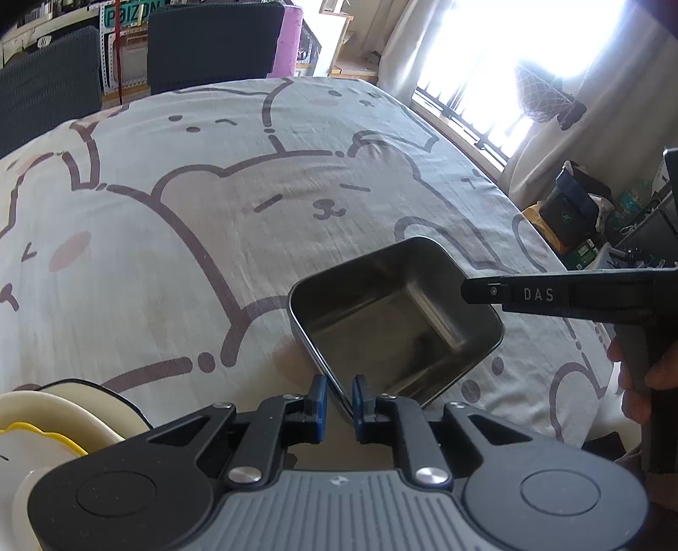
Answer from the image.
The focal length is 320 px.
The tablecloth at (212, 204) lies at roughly 26.7 centimetres from the camera.
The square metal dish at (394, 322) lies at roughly 22.8 centimetres from the camera.
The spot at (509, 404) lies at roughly 25.1 centimetres from the camera.
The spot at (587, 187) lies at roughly 124.4 centimetres from the camera.
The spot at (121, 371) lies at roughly 17.8 centimetres from the camera.
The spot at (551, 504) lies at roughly 4.3 centimetres from the camera.
